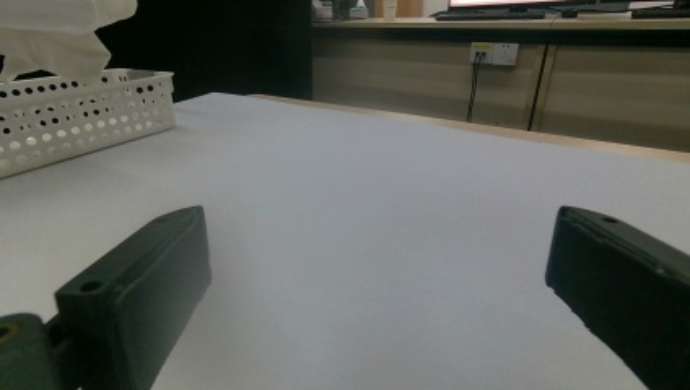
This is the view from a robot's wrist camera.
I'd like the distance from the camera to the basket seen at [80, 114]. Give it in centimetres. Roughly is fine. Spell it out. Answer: Forty centimetres.
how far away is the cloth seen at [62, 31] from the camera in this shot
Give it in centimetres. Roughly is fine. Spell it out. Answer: Thirty-three centimetres.
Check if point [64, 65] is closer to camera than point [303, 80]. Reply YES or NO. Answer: YES.
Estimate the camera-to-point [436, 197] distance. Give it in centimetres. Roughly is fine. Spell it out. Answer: Thirty-one centimetres.
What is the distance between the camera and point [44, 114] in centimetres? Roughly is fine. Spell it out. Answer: Thirty-eight centimetres.
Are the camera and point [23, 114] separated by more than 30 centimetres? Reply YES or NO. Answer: YES.
